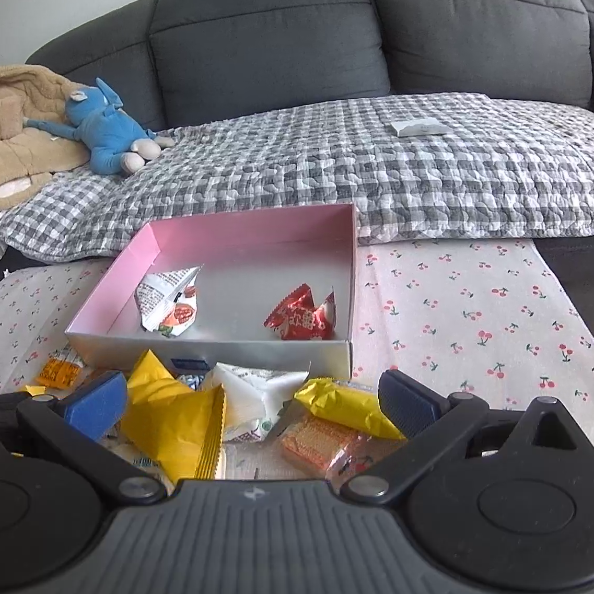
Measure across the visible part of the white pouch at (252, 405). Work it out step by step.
Actual size ≈ 4.8 cm
Edges: (249, 441), (257, 368)
Size in the image = √((257 − 249)² + (441 − 368)²) = 73 px
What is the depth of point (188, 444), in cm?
19.0
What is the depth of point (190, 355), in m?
0.293
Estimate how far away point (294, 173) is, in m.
0.466
